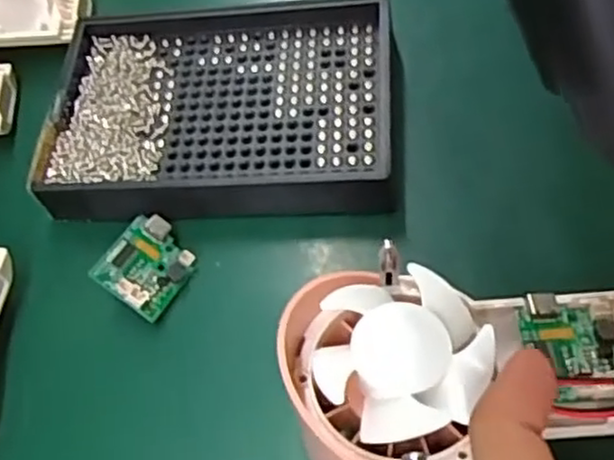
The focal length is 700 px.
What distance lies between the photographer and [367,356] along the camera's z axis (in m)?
0.189

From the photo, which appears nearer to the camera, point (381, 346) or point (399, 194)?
point (381, 346)

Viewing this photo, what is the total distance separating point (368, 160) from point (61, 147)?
12.4cm

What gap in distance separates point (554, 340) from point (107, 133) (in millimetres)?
185

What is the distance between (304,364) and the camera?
0.207 meters

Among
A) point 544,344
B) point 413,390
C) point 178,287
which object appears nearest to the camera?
point 413,390

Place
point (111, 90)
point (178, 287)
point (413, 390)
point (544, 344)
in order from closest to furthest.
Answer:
1. point (413, 390)
2. point (544, 344)
3. point (178, 287)
4. point (111, 90)

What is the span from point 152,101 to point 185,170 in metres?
0.037

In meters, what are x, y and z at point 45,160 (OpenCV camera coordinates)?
(-0.104, -0.028, 0.278)

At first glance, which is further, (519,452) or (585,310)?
(585,310)

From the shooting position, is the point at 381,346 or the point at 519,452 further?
the point at 381,346

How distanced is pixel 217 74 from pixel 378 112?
7.0 centimetres

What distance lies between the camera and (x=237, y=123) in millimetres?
279

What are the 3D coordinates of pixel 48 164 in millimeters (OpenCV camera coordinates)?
(-103, -26, 278)

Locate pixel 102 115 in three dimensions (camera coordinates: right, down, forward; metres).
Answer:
(-0.084, -0.047, 0.287)

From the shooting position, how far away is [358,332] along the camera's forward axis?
0.194m

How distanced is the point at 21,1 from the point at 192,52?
0.097m

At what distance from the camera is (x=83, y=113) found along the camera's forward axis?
289 mm

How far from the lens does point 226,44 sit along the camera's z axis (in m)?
0.300

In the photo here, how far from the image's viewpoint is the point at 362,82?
0.280 meters

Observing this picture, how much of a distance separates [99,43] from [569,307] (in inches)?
8.68

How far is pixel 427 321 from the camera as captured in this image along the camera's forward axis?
0.632 ft

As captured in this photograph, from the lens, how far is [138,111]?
0.286 m
